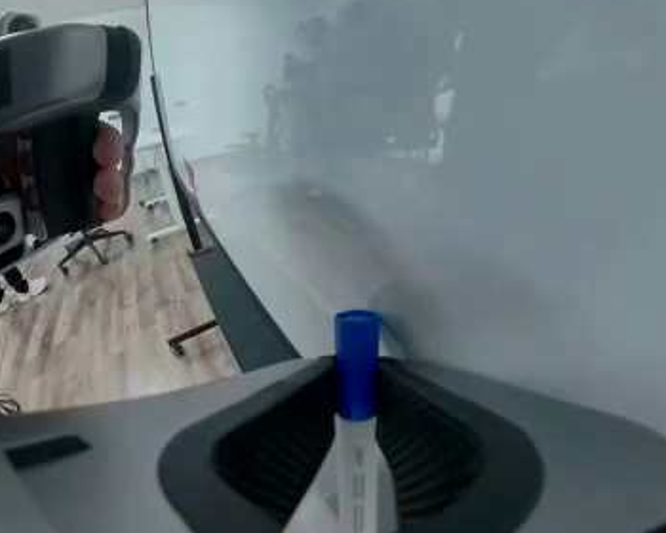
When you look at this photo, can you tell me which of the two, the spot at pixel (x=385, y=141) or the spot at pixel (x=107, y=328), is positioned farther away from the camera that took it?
The spot at pixel (x=107, y=328)
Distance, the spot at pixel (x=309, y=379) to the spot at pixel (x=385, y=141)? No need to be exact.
3 inches
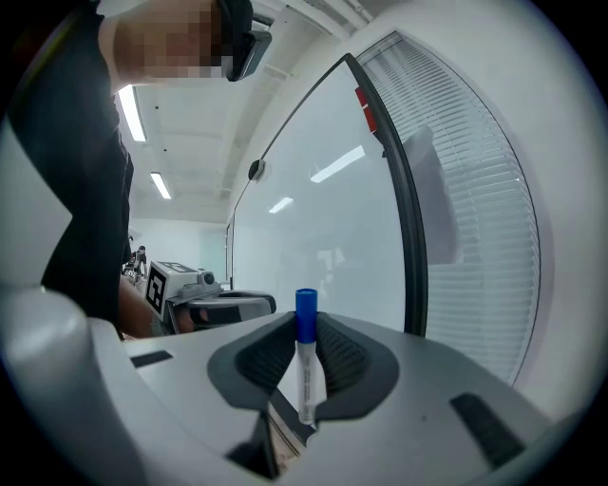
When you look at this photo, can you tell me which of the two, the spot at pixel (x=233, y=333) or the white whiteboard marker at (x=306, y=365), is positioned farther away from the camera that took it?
The white whiteboard marker at (x=306, y=365)
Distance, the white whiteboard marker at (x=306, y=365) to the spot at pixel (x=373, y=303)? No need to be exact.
4 inches
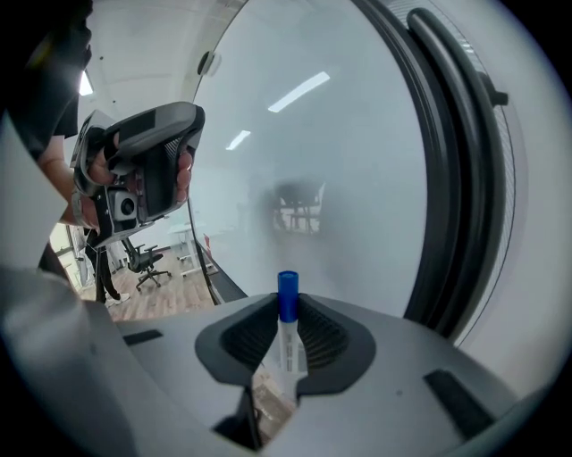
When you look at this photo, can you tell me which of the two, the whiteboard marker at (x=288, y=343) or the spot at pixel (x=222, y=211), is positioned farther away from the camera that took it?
The spot at pixel (x=222, y=211)
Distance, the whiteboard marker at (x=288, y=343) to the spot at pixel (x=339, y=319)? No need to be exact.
3 inches
